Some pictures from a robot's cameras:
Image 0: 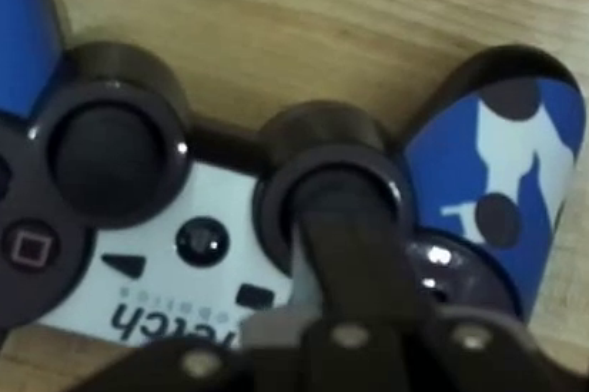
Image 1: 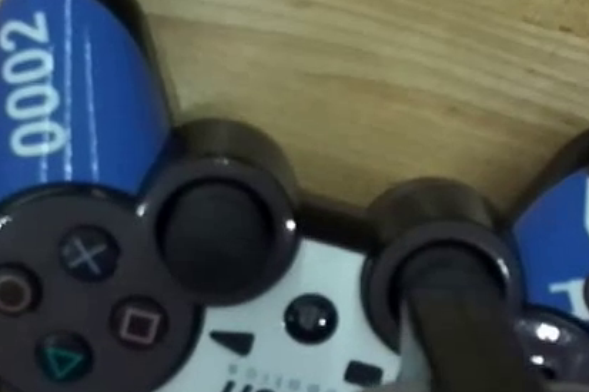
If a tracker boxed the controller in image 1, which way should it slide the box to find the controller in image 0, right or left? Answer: Left.
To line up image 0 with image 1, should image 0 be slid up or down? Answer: Down.
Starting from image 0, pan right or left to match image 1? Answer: Left.
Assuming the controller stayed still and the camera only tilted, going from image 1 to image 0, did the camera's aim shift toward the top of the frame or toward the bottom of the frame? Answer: Toward the bottom of the frame.
